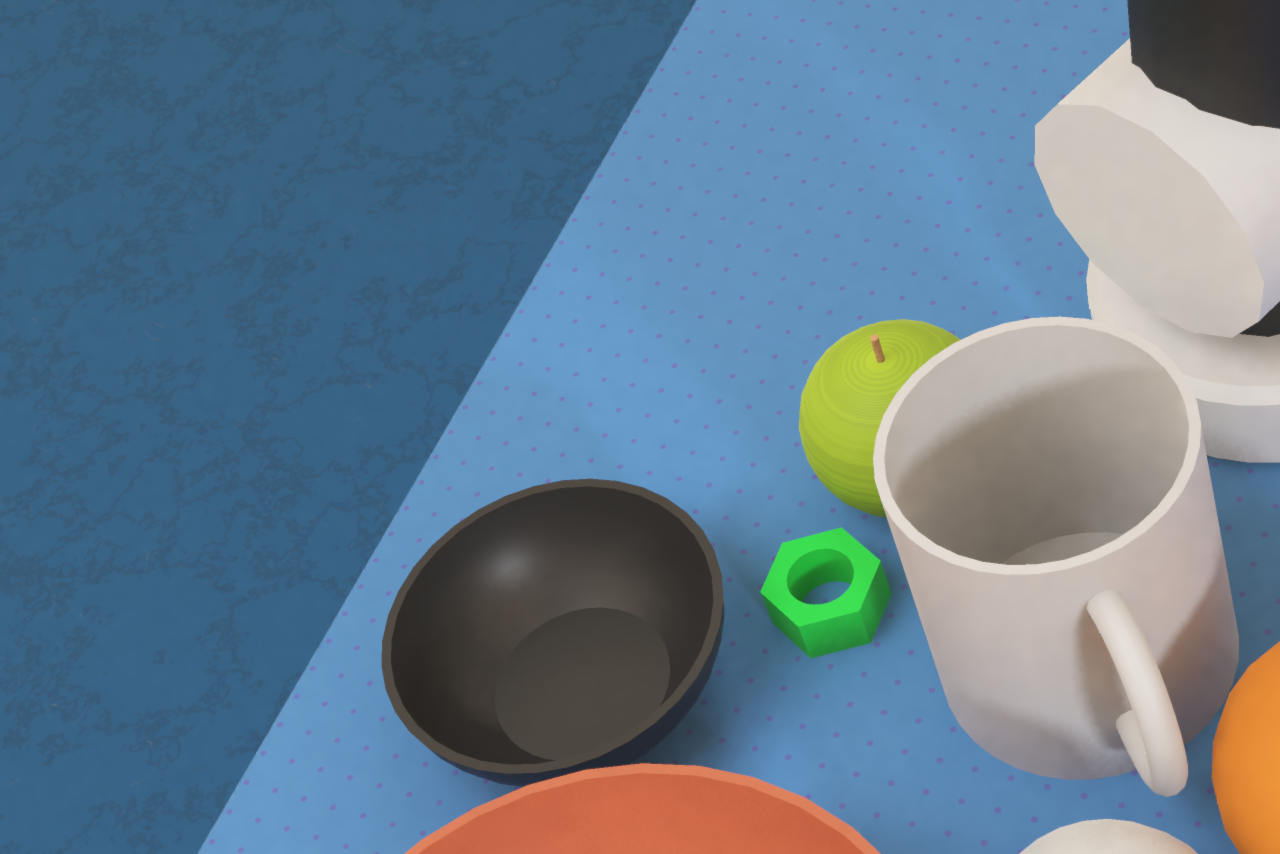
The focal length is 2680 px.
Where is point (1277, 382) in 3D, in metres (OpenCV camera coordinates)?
(0.184, -0.013, 0.774)

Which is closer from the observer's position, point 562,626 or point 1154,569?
point 1154,569

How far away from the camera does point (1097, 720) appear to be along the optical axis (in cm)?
72.6

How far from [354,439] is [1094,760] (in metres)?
1.282

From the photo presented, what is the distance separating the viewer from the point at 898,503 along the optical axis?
2.385 feet

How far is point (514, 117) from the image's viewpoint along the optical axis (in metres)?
2.154

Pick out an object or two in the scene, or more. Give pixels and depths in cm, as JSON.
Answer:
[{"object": "bowl", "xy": [555, 631], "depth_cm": 82.8}, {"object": "nut", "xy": [815, 570], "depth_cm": 81.1}]

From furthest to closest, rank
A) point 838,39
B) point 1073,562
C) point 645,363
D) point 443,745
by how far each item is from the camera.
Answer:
point 838,39 > point 645,363 > point 443,745 > point 1073,562

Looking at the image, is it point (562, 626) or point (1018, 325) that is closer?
point (1018, 325)

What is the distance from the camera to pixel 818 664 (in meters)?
0.798

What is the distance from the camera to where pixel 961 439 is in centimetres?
75.4

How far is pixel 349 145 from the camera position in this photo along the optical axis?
2.187 metres

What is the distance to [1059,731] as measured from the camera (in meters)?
0.732

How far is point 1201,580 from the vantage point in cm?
71.0

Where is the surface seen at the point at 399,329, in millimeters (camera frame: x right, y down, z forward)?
(-183, -74, 2036)

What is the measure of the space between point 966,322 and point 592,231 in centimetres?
14.7

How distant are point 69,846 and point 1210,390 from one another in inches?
47.27

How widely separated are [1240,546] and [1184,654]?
0.075 m
